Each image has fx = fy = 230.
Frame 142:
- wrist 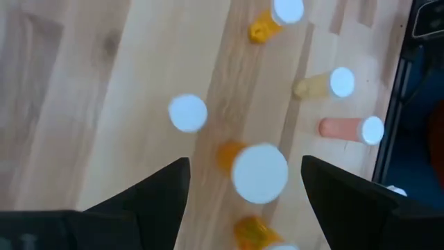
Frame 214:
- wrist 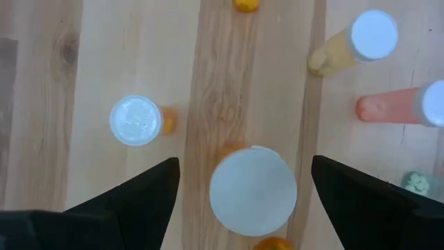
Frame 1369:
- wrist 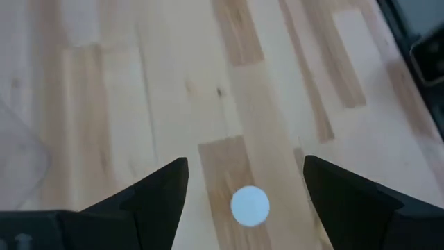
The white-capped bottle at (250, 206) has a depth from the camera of 6 inches.
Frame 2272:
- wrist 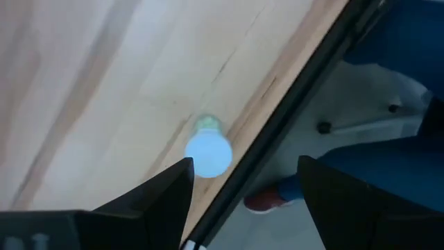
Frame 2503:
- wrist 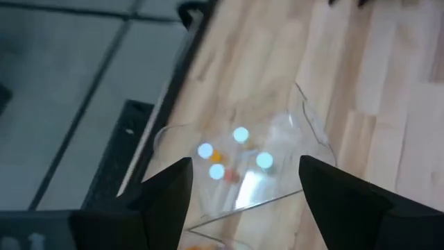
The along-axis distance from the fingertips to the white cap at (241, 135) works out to 10 inches.
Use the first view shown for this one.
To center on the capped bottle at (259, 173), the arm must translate right.
